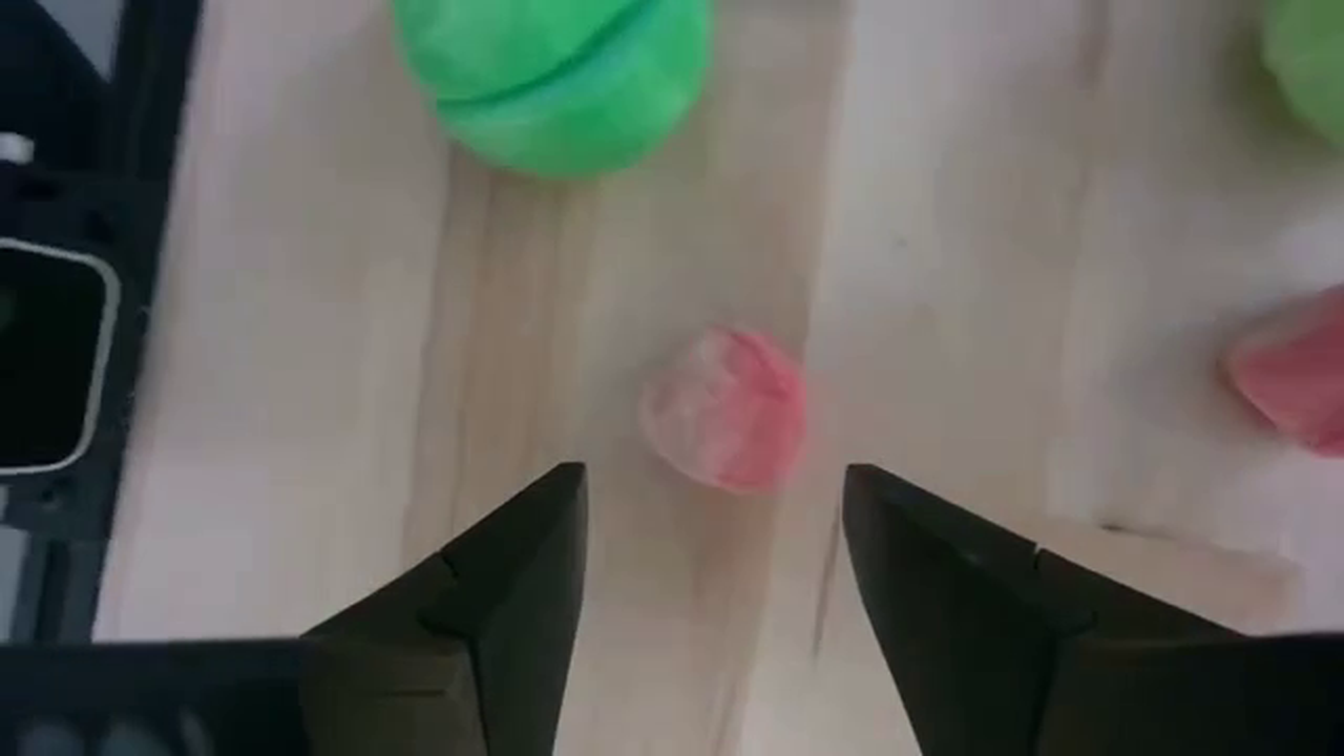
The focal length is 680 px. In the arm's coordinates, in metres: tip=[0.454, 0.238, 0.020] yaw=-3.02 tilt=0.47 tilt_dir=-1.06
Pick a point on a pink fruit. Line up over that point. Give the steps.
Pink fruit: at (721, 406)
Spot straight below the gripper: (745, 488)
Error right in the image ≈ -0.005 m
Error up in the image ≈ 0.016 m
Image right, in the arm's axes = (cos(yaw), sin(yaw)) = (cos(-3.02), sin(-3.02)) = (-0.993, -0.121)
Image up, in the arm's axes = (-sin(yaw), cos(yaw)) = (0.121, -0.993)
Move = error right × image right + error up × image up = -0.005 × (-0.993, -0.121) + 0.016 × (0.121, -0.993) = (0.007, -0.015) m
New position = tip + move = (0.454, 0.238) + (0.007, -0.015) = (0.461, 0.223) m
Distance to move = √(0.007² + (-0.015)²) = 0.017 m
Lined up before the move (within 0.02 m)? 0.017 < 0.02, so yes
